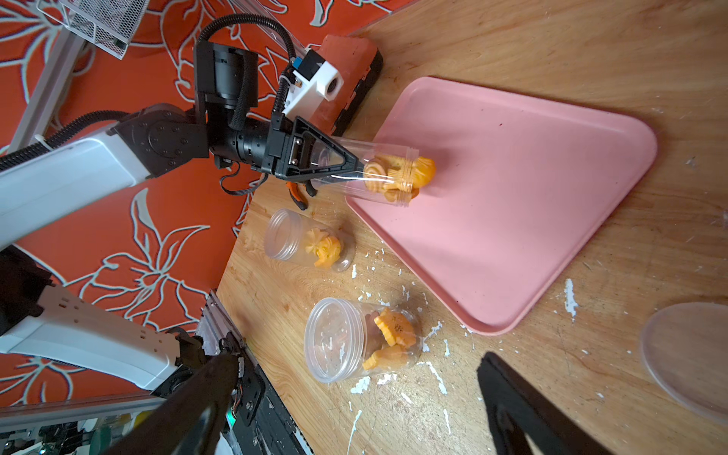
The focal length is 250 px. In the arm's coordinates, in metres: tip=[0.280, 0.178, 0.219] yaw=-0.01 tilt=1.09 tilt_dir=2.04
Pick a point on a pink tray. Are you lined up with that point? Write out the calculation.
Pink tray: pixel (512, 196)
Spot straight below the gripper: (508, 359)
Error right in the image ≈ 0.038 m
Error up in the image ≈ 0.142 m
Image right, in the arm's axes = (cos(yaw), sin(yaw)) = (cos(-0.01), sin(-0.01)) = (1.000, -0.010)
Image up, in the arm's axes = (-sin(yaw), cos(yaw)) = (0.010, 1.000)
Move = error right · image right + error up · image up = 0.038 · (1.000, -0.010) + 0.142 · (0.010, 1.000) = (0.039, 0.142) m
Goal = tip + move = (0.280, 0.178) + (0.039, 0.142) = (0.319, 0.320) m
Length of the move = √(0.039² + 0.142²) = 0.147 m
Lined up (within 0.02 m)? 0.147 ≥ 0.02, so no
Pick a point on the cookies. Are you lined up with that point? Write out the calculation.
Cookies: pixel (402, 176)
Spot straight below the gripper: (508, 359)
Error right in the image ≈ -0.052 m
Error up in the image ≈ 0.172 m
Image right, in the arm's axes = (cos(yaw), sin(yaw)) = (cos(-0.01), sin(-0.01)) = (1.000, -0.010)
Image up, in the arm's axes = (-sin(yaw), cos(yaw)) = (0.010, 1.000)
Move = error right · image right + error up · image up = -0.052 · (1.000, -0.010) + 0.172 · (0.010, 1.000) = (-0.050, 0.173) m
Goal = tip + move = (0.280, 0.178) + (-0.050, 0.173) = (0.230, 0.351) m
Length of the move = √((-0.050)² + 0.173²) = 0.180 m
Lined up (within 0.02 m)? 0.180 ≥ 0.02, so no
